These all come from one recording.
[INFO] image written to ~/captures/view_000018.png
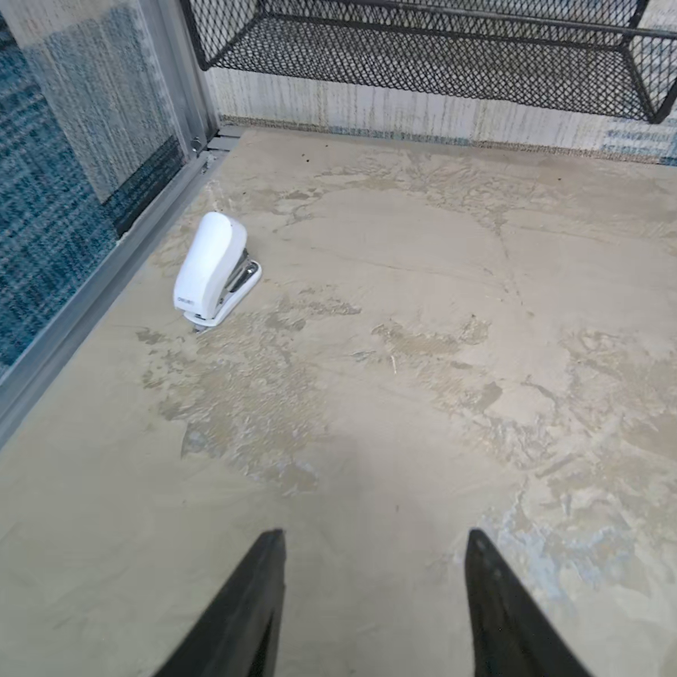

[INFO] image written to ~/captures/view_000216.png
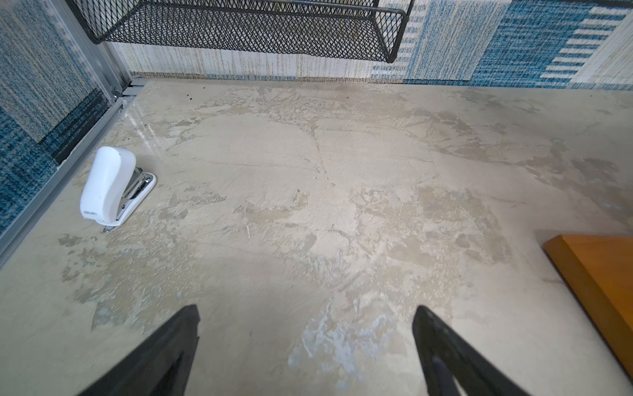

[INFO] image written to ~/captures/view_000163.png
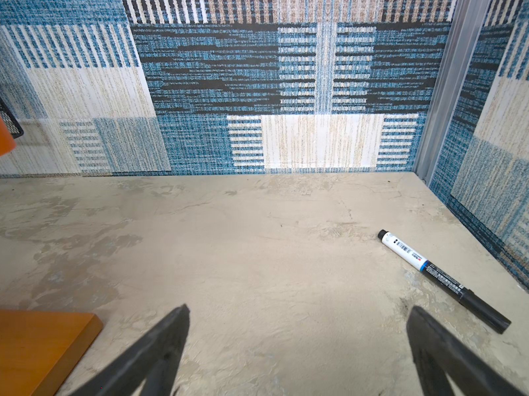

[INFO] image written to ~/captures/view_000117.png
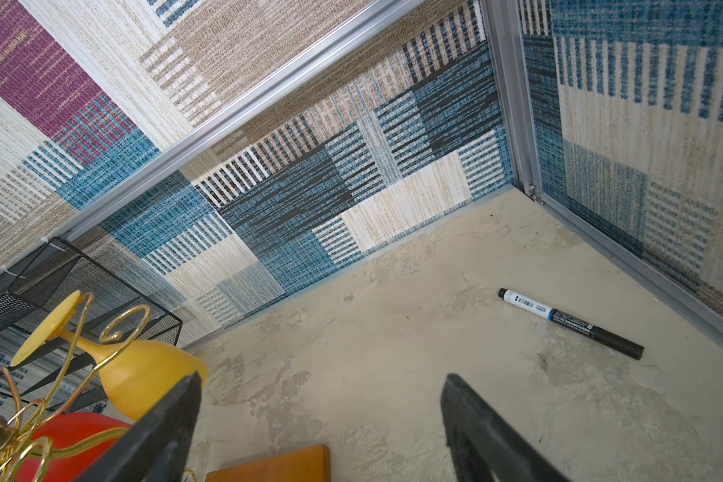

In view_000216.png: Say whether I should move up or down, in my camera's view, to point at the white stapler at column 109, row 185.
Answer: Up
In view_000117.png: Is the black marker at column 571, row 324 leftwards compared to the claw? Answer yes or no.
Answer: No
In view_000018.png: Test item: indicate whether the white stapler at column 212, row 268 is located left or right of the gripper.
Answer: Left
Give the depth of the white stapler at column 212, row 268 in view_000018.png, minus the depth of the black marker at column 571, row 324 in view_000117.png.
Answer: -12.9 centimetres
